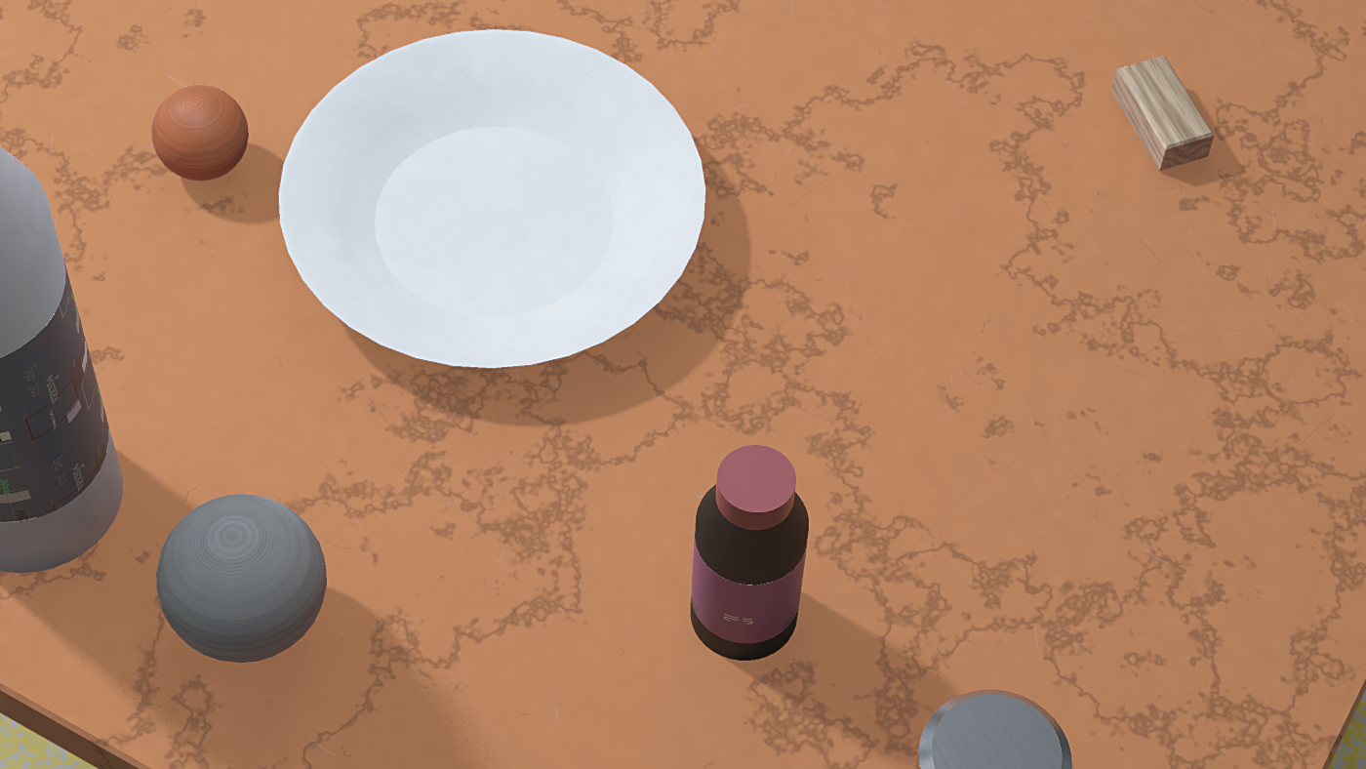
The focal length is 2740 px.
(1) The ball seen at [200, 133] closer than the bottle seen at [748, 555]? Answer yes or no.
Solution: No
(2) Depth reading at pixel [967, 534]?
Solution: About 114 cm
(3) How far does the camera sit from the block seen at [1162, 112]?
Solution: About 125 cm
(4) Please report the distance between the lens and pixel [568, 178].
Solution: About 124 cm
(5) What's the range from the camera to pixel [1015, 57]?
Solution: About 129 cm
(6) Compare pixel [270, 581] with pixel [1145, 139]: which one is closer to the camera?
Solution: Pixel [270, 581]
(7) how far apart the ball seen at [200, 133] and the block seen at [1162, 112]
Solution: About 43 cm
